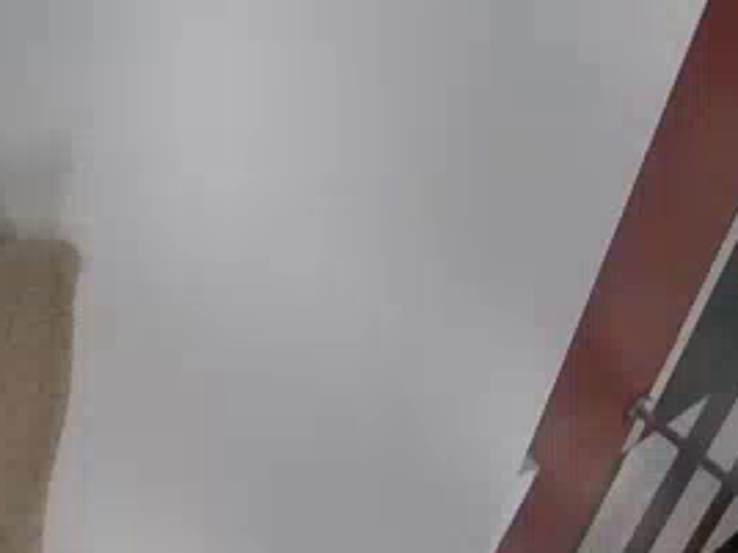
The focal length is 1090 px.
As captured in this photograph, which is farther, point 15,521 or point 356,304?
point 356,304

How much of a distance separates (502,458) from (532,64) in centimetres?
31.7

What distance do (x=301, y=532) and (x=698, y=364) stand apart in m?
3.661

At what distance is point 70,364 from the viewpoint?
13.97 inches

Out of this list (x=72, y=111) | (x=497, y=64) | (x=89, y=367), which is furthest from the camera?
(x=497, y=64)

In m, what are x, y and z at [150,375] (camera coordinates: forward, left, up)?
(0.401, 0.082, -0.037)

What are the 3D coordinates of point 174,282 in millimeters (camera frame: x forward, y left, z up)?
(379, 69, -2)

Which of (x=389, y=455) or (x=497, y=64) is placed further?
(x=389, y=455)

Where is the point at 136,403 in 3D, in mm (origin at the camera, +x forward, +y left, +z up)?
(404, 88, -48)

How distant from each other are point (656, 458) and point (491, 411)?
3.953 metres

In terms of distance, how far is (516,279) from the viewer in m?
0.562

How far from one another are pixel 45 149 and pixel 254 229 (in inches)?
4.05

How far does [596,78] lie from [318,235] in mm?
162

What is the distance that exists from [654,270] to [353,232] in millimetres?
2846

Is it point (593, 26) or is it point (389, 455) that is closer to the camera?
point (593, 26)

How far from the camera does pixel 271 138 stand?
14.61 inches

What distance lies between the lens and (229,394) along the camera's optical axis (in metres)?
0.445

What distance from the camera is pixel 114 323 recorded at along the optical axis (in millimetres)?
369

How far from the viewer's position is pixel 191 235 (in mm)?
372

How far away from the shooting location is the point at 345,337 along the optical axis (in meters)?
0.482

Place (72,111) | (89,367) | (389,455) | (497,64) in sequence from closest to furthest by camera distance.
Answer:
(72,111) < (89,367) < (497,64) < (389,455)

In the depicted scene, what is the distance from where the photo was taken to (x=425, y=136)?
1.423 ft

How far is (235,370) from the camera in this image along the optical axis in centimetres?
43.6
